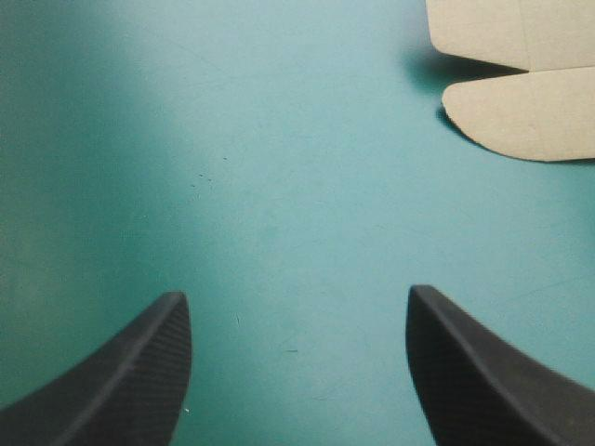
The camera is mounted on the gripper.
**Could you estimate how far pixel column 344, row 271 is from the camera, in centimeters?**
Roughly 39.3cm.

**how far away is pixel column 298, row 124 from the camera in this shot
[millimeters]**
Roughly 466mm.

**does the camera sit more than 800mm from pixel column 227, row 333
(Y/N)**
N.

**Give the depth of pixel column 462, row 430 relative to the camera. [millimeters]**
Roughly 86mm.

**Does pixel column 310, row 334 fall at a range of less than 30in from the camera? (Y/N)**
Y.

